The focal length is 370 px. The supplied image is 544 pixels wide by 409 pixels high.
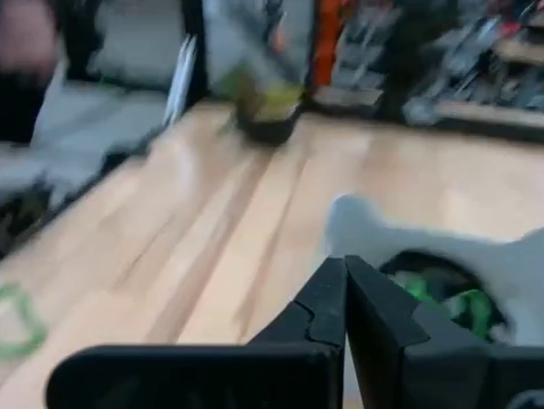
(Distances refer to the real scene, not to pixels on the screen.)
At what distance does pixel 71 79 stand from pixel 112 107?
15.3cm

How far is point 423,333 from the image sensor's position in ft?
0.193

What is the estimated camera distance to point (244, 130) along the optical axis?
54.1 centimetres

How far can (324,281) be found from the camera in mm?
84

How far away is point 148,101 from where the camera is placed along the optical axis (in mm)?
708

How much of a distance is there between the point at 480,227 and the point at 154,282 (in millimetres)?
347

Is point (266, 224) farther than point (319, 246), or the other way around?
point (266, 224)

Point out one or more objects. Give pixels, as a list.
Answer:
- lone green band [11,315]

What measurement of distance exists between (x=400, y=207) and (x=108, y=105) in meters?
0.532

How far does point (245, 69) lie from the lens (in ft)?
1.691

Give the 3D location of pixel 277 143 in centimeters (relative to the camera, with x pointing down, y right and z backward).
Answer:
(-9.0, 1.0, -54.9)

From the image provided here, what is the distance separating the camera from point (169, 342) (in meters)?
0.276

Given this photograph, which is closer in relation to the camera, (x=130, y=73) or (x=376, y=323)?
(x=376, y=323)

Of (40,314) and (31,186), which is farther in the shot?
(31,186)

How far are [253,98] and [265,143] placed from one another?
0.065m

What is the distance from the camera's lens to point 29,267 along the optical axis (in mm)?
339

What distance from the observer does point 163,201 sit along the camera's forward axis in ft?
1.407

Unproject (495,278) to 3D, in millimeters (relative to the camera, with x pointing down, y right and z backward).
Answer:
(65, 196, -305)
